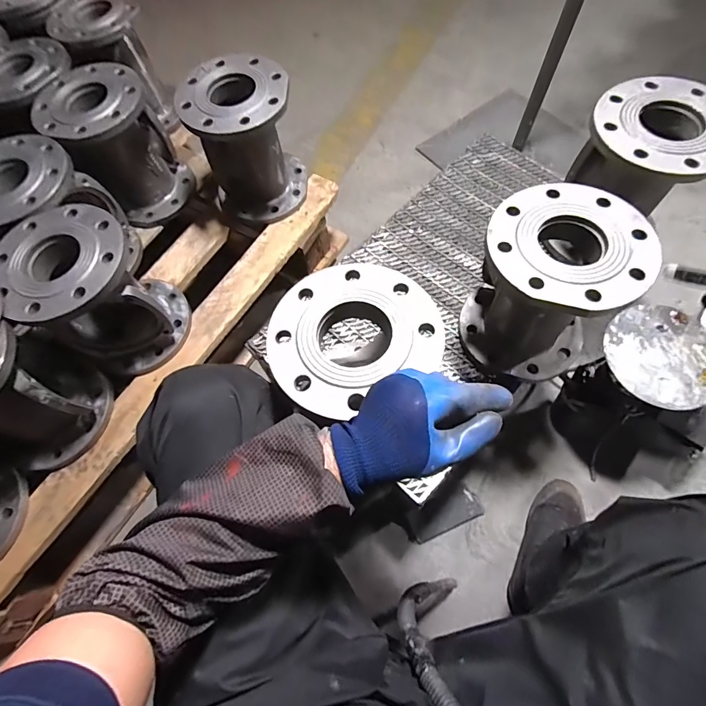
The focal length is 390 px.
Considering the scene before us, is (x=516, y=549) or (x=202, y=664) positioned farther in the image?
(x=516, y=549)

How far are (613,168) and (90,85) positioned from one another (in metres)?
0.886

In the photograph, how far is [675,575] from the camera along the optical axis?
31.2 cm

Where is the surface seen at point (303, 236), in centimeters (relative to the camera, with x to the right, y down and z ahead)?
(-10.3, -24.3, 81.3)

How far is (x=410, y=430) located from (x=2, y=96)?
0.915 m

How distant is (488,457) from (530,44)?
1.274 metres

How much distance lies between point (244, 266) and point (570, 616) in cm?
72.7

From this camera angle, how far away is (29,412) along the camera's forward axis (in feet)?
2.030

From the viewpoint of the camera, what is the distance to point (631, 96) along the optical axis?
0.561 meters

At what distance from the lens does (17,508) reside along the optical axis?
60.7cm

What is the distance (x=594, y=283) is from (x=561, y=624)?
0.349 m

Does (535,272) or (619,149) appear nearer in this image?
(535,272)

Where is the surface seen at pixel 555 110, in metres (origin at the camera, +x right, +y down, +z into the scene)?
(0.569, -0.681, 1.093)

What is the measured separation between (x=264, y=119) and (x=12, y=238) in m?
0.414

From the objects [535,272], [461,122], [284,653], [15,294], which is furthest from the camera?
[461,122]

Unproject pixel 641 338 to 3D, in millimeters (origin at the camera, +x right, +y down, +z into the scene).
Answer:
(454, -23, 611)

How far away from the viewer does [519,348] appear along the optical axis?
2.021 ft

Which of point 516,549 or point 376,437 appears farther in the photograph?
point 516,549

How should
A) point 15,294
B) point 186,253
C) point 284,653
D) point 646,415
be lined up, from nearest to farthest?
point 284,653 < point 15,294 < point 646,415 < point 186,253

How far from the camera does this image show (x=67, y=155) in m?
0.642

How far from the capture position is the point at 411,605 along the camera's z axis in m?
0.486

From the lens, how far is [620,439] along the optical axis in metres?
0.712

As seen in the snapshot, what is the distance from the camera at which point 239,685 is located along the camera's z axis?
0.335 metres
